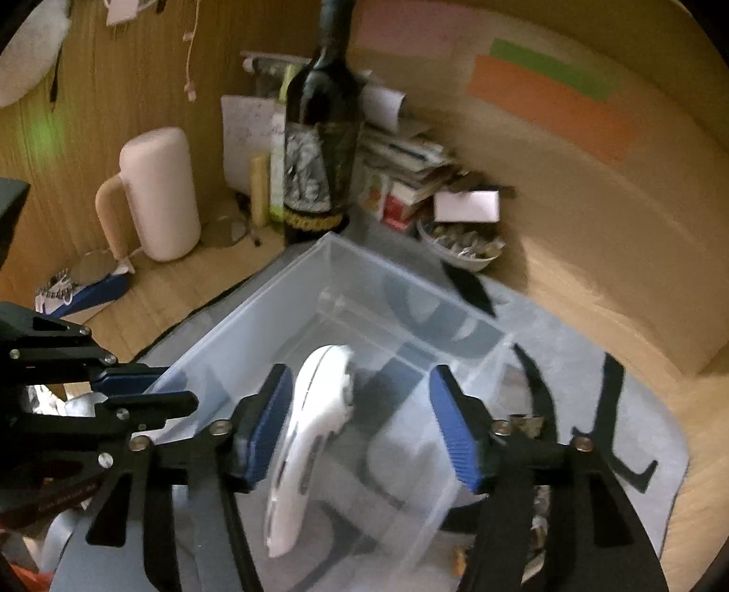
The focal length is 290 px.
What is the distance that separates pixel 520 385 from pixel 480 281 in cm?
12.6

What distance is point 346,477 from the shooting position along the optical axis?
0.570 ft

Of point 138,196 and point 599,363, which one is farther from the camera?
point 599,363

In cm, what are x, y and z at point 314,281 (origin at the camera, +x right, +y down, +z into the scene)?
(-4.1, -1.2, 23.7)

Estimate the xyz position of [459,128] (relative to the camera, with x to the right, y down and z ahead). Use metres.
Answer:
(0.122, -0.214, 0.315)

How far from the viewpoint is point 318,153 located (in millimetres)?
233

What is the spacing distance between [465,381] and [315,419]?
129mm

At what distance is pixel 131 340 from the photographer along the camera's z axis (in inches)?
8.66

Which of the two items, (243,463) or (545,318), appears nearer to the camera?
(243,463)

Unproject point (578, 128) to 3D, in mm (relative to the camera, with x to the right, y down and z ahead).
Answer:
(244, -191, 222)

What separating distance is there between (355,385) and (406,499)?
99mm

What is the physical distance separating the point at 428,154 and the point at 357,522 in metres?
0.325

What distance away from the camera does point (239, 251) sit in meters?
0.332

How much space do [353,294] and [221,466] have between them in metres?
0.195

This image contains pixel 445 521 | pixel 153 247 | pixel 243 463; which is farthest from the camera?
pixel 153 247

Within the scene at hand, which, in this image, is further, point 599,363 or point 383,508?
point 599,363

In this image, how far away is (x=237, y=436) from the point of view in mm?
70

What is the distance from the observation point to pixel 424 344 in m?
0.243

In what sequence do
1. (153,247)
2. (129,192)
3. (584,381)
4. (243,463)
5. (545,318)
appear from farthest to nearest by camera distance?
(545,318) > (153,247) > (584,381) > (129,192) > (243,463)

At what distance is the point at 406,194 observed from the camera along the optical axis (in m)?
0.299

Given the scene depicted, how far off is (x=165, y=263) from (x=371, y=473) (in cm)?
32.3

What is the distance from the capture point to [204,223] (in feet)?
1.189

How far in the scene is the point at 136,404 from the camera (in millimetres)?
102
